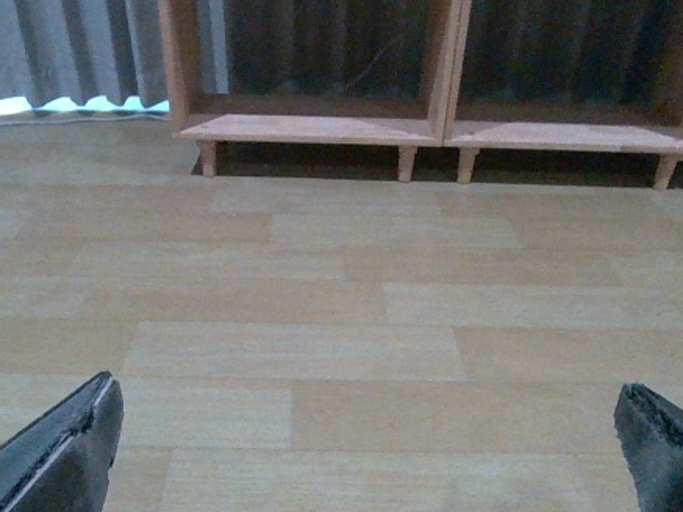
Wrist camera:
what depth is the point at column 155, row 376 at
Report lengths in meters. 0.845 meters
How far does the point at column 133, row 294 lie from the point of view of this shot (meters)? 1.010 meters
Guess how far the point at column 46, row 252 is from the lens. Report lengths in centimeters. 110.7 centimeters
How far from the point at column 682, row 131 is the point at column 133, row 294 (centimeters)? 133.9 centimeters
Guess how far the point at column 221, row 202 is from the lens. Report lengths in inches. 51.8 inches
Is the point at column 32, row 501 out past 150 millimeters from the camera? no
